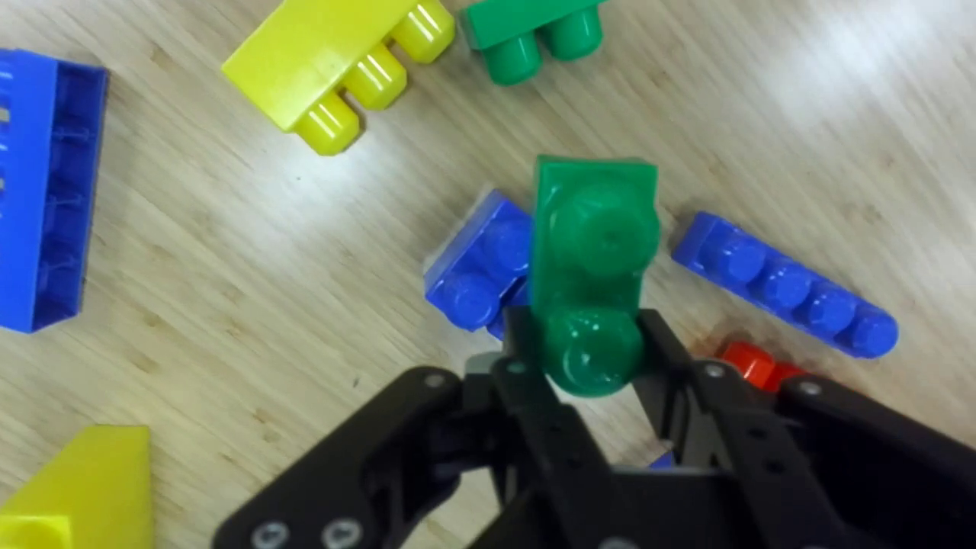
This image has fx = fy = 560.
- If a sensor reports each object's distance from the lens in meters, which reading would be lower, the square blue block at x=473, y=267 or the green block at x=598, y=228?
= the green block
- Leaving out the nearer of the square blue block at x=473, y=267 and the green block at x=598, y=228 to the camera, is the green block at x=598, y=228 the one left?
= no
